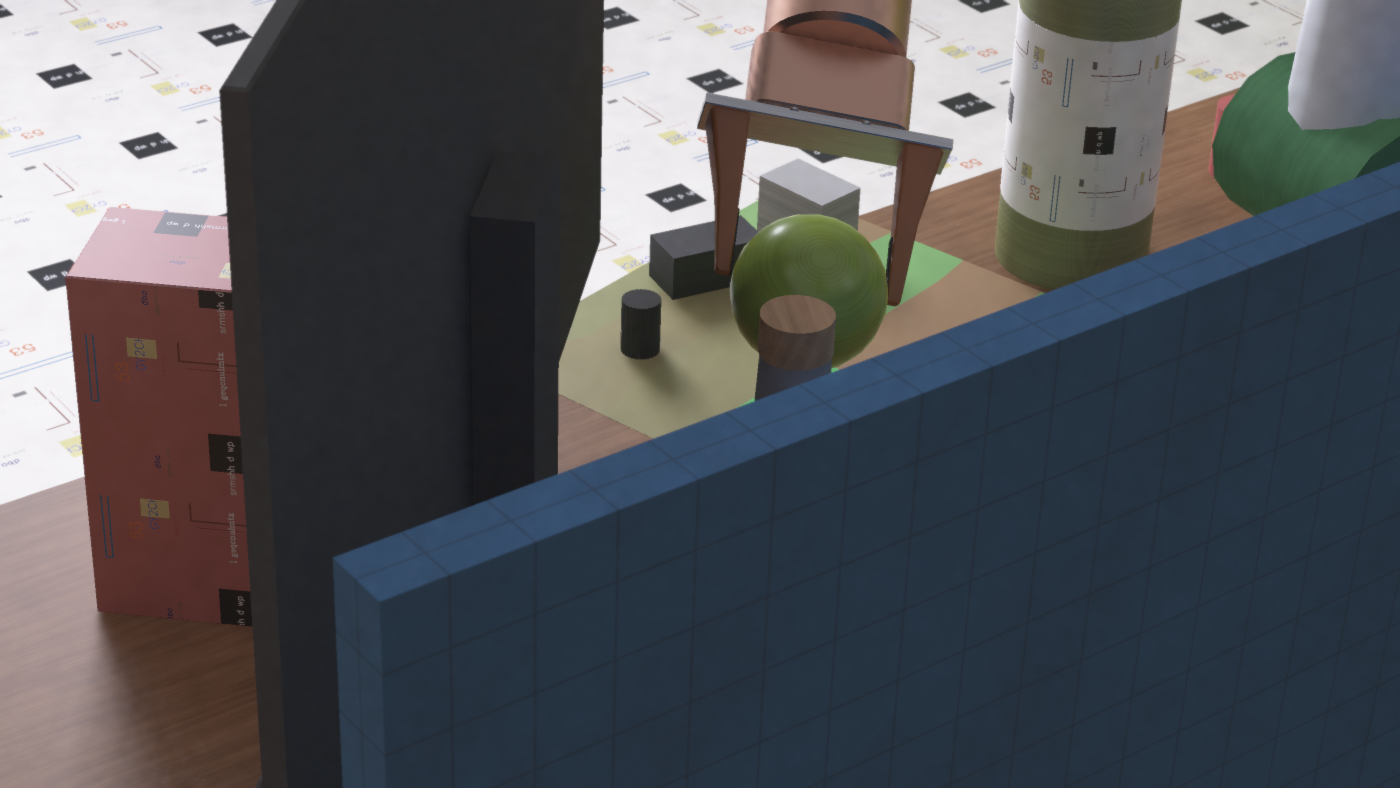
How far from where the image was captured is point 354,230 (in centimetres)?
90.1

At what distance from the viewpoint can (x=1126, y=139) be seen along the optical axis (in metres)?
1.57

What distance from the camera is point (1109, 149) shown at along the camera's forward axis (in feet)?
5.16

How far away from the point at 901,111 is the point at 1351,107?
0.736ft

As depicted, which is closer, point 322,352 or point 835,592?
point 835,592

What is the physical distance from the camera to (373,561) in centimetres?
63.7

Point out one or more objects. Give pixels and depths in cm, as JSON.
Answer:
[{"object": "cap", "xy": [640, 324], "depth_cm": 153.1}]

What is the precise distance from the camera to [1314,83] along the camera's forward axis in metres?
1.39

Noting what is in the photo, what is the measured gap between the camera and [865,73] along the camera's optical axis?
1.33 m

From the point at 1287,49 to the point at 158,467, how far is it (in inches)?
119.50

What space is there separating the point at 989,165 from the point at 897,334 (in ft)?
7.22

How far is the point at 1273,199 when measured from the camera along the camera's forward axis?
4.635 feet

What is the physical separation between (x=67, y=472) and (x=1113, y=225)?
5.686ft

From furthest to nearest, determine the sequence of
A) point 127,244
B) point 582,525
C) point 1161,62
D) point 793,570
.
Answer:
point 1161,62 > point 127,244 > point 793,570 > point 582,525

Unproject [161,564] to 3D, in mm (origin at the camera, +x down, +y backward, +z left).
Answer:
(78, -1316, 247)

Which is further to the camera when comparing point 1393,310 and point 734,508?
point 1393,310

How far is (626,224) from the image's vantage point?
3575 millimetres

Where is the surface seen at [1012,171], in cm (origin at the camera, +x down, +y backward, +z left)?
(-12.5, -161.0, -17.5)
